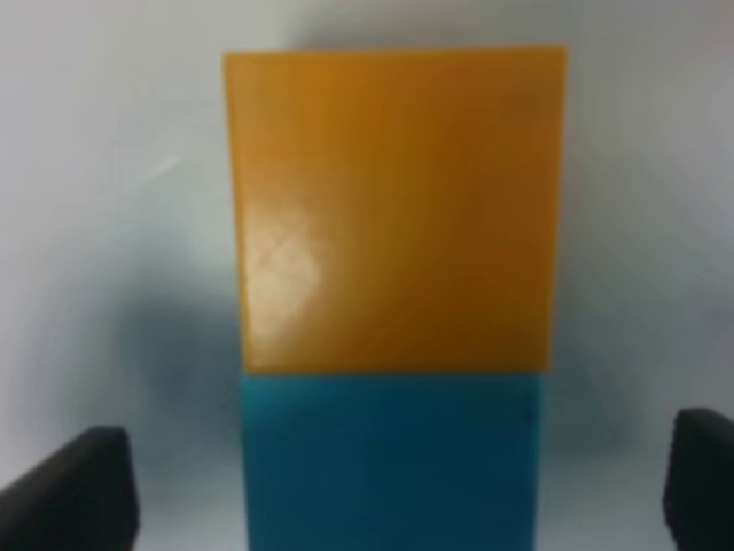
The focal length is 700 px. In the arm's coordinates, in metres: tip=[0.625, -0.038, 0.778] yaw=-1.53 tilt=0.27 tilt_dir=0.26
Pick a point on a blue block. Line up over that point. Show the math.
Blue block: pixel (390, 460)
Spot straight below the gripper: (383, 450)
Error right in the image ≈ 0.001 m
Error up in the image ≈ 0.005 m
Image right, in the arm's axes = (cos(yaw), sin(yaw)) = (cos(-1.53), sin(-1.53)) = (0.041, -0.999)
Image up, in the arm's axes = (-sin(yaw), cos(yaw)) = (0.999, 0.041)
Move = error right × image right + error up × image up = 0.001 × (0.041, -0.999) + 0.005 × (0.999, 0.041) = (0.005, -0.001) m
Goal = tip + move = (0.625, -0.038) + (0.005, -0.001) = (0.630, -0.039) m
Length of the move = √(0.005² + (-0.001)²) = 0.005 m
Lined up to begin with (within 0.02 m)? 0.005 < 0.02, so yes
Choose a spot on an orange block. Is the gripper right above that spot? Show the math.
Orange block: pixel (396, 207)
Spot straight below the gripper: (383, 450)
Error right in the image ≈ 0.002 m
Error up in the image ≈ 0.043 m
Image right, in the arm's axes = (cos(yaw), sin(yaw)) = (cos(-1.53), sin(-1.53)) = (0.041, -0.999)
Image up, in the arm's axes = (-sin(yaw), cos(yaw)) = (0.999, 0.041)
Move = error right × image right + error up × image up = 0.002 × (0.041, -0.999) + 0.043 × (0.999, 0.041) = (0.043, 0.000) m
Goal = tip + move = (0.625, -0.038) + (0.043, 0.000) = (0.668, -0.038) m
Length of the move = √(0.043² + 0.000²) = 0.043 m
Lined up (within 0.02 m)? 0.043 ≥ 0.02, so no
